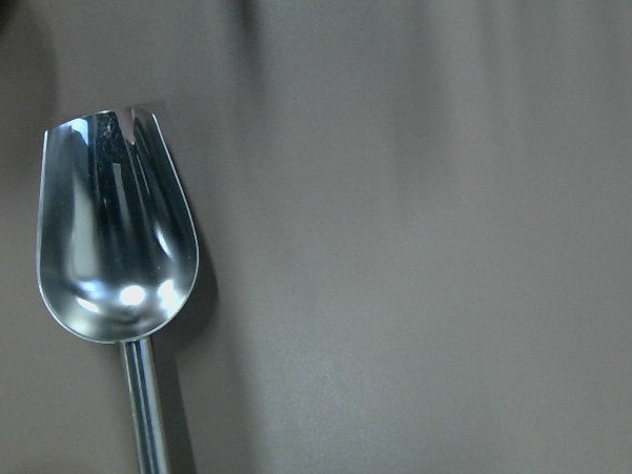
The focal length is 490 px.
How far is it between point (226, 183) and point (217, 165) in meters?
0.014

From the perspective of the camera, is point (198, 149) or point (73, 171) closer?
point (73, 171)

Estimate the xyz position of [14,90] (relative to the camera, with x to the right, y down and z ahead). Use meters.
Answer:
(-0.201, -0.097, 0.322)

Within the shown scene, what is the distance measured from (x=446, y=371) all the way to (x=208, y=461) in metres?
0.181

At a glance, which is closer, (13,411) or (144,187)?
(144,187)

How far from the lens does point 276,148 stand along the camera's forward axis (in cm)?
32.8

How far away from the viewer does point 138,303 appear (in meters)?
0.301

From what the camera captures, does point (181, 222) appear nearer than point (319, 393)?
Yes

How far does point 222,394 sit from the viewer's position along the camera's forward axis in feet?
1.126

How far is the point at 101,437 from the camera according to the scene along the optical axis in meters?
0.345

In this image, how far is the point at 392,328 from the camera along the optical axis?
34.1cm

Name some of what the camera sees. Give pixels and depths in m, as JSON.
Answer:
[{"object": "steel scoop", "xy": [117, 234], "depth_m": 0.304}]

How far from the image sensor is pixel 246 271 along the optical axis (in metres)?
0.335

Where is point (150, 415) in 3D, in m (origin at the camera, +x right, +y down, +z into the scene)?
(-0.099, 0.107, 0.291)

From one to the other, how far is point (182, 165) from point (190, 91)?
4.9 cm

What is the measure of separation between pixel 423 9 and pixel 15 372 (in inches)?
14.71

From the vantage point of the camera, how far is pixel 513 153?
331mm

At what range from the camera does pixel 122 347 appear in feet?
0.969
